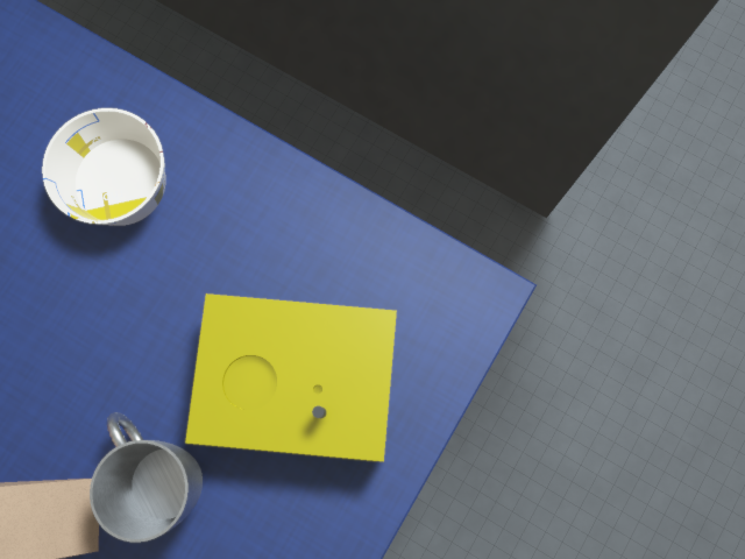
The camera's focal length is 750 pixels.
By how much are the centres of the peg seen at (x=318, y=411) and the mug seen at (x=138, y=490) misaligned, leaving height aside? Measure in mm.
165
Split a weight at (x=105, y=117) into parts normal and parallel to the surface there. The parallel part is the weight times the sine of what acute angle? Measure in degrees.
77
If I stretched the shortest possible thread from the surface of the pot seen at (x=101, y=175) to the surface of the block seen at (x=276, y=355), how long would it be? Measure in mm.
109
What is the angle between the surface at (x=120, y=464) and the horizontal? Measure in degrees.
85
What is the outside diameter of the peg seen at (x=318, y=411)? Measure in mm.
10
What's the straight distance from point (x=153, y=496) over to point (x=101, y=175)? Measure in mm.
325
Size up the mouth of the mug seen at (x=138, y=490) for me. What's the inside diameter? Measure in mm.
78
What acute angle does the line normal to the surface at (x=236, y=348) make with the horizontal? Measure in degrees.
90
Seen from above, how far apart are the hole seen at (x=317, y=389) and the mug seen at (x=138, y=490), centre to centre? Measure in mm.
171
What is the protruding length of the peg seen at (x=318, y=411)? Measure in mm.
33
